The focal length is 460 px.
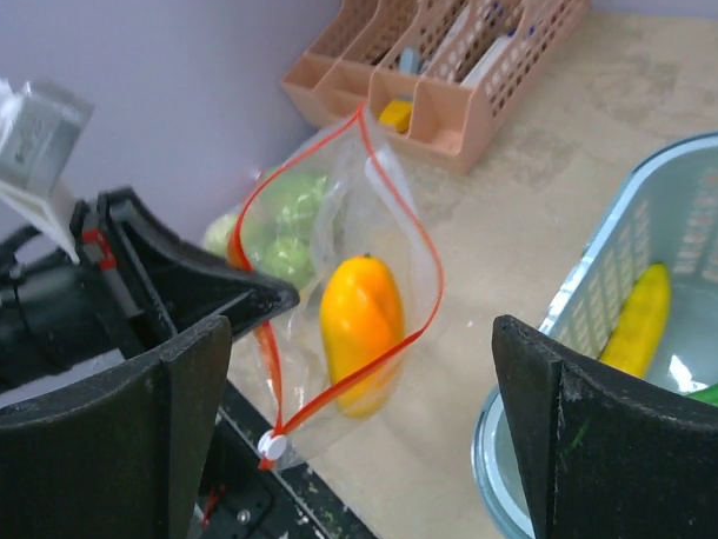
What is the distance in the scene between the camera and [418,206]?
0.601 metres

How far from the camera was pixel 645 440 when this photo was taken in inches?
2.65

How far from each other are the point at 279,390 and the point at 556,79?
0.546 m

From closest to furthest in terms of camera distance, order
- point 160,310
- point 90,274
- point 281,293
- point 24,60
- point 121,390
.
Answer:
point 121,390, point 90,274, point 160,310, point 281,293, point 24,60

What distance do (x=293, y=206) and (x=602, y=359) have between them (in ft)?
1.250

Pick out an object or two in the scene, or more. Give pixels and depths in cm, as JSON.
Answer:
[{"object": "long yellow fruit", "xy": [638, 319], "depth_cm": 38.3}]

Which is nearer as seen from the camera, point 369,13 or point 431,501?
point 431,501

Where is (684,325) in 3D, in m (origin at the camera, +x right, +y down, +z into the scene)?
(0.291, 0.050, 0.404)

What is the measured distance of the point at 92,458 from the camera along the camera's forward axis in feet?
0.241

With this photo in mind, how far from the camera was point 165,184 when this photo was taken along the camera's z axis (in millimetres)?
671

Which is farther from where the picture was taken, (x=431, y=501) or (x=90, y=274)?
(x=431, y=501)

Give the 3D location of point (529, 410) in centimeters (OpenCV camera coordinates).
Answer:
(4.3, 3.5, 11.5)

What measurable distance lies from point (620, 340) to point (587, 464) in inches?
13.80

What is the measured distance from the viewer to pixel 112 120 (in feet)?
1.934

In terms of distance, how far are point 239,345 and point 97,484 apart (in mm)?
560

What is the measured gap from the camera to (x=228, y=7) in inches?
24.95

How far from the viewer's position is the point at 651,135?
0.509m

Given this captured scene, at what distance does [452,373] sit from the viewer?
477 millimetres
